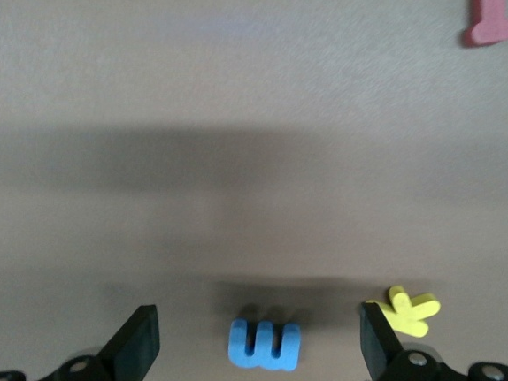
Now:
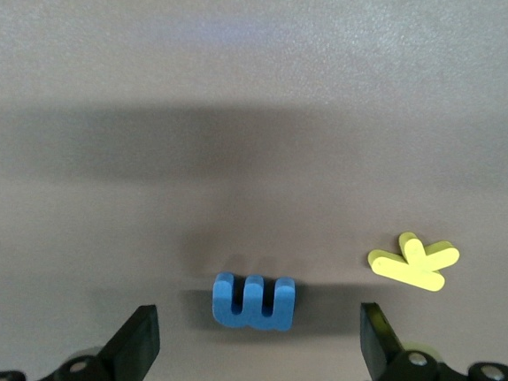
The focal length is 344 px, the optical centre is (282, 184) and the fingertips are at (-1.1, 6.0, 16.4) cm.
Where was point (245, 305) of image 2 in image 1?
[257, 348]
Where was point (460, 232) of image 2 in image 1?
[441, 285]
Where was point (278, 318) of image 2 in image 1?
[285, 359]
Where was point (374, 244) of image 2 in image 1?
[368, 295]
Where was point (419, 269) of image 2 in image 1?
[406, 318]
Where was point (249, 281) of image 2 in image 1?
[260, 327]
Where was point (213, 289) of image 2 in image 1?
[229, 332]
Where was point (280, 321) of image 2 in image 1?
[287, 361]
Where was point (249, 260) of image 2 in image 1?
[260, 308]
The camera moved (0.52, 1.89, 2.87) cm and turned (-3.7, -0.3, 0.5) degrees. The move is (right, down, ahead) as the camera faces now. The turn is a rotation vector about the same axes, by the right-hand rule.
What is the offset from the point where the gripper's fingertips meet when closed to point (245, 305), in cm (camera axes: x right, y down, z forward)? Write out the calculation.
Match in image 1: (257, 348)
Lens distortion: small
Without the rotation = (257, 348) rotated by (3.7, 0.3, -0.5) degrees = (261, 322)
Parallax in y = 322 - 305 = 17 px
Pixels from centre = 322 - 184 = 138 px
Depth = (focal length * move down - pixels from centre * move ahead) / parallax = (344 * 1.89 - 138 * 2.87) / 17 = (650.16 - 396.06) / 17 = 254.1 / 17 = 14.9 cm
Right of the camera = (x - centre x) * depth / focal length = (245 - 282) * 14.9 / 344 = -1.6 cm
Down from the camera = (y - centre y) * depth / focal length = (305 - 184) * 14.9 / 344 = 5.2 cm
Offset = (right, down, depth) - fingertips = (-1.6, 5.2, 14.9) - (-1.1, 6.0, 16.4) = (-0.5, -0.8, -1.5) cm
If I closed now, would that point be between the fingertips? yes
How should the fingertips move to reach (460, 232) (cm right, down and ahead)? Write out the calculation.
Match in image 1: (441, 285)
Lens distortion: small
Without the rotation = (441, 285) rotated by (3.7, 0.3, -0.5) degrees = (441, 260)
Parallax in y = 260 - 232 = 28 px
Pixels from centre = 260 - 184 = 76 px
Depth = (focal length * move down - pixels from centre * move ahead) / parallax = (344 * 1.89 - 76 * 2.87) / 28 = (650.16 - 218.12) / 28 = 432.04 / 28 = 15.4 cm
Right of the camera = (x - centre x) * depth / focal length = (460 - 282) * 15.4 / 344 = 8.0 cm
Down from the camera = (y - centre y) * depth / focal length = (232 - 184) * 15.4 / 344 = 2.1 cm
Offset = (right, down, depth) - fingertips = (8.0, 2.1, 15.4) - (-1.1, 6.0, 16.4) = (9.1, -3.9, -1.0) cm
If I closed now, would that point be between the fingertips? no
